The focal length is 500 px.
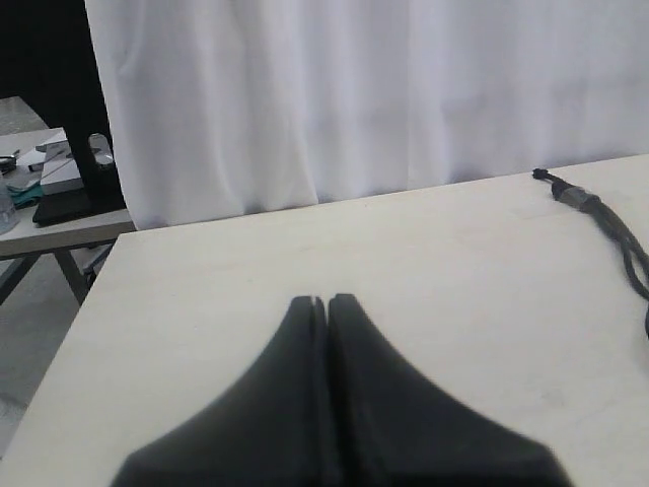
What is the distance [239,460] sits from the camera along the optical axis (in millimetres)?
54

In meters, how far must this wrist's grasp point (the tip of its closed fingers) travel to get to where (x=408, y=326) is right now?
0.340

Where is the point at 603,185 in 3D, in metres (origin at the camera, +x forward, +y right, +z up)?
(0.660, 0.368, 0.047)

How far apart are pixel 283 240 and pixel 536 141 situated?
391 mm

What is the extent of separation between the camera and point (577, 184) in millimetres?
672

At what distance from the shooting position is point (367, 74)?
638 millimetres

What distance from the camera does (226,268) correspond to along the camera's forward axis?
0.572m

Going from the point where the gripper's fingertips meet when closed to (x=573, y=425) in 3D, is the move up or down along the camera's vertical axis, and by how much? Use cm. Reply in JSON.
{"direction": "down", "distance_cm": 10.4}

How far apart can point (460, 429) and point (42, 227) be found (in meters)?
0.832

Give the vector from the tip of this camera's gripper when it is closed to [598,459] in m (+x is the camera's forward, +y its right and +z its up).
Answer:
(0.192, 0.169, -0.115)

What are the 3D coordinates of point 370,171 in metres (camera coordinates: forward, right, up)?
(0.700, 0.067, 0.069)

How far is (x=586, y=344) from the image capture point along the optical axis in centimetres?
40.1

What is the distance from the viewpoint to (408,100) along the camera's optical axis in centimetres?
65.9

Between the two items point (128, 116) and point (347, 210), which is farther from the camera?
point (347, 210)

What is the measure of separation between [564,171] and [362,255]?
351 mm

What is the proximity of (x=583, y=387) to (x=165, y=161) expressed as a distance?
52.1 cm

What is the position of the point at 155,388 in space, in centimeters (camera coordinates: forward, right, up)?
(41.0, -13.6, -13.6)

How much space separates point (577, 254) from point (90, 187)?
71.7cm

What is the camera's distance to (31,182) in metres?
0.944

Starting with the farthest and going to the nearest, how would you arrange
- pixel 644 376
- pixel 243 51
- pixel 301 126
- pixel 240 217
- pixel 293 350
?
1. pixel 240 217
2. pixel 301 126
3. pixel 243 51
4. pixel 644 376
5. pixel 293 350

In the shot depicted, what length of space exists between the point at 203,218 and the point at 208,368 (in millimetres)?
304

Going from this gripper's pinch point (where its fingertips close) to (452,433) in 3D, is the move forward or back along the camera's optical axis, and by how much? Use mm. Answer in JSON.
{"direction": "back", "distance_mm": 58}

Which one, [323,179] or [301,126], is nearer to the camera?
[301,126]

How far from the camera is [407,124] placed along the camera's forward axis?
67.4 centimetres

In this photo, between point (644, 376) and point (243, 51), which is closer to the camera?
point (644, 376)

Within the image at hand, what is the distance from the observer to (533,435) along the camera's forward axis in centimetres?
33.2

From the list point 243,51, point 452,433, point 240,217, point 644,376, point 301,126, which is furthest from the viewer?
point 240,217
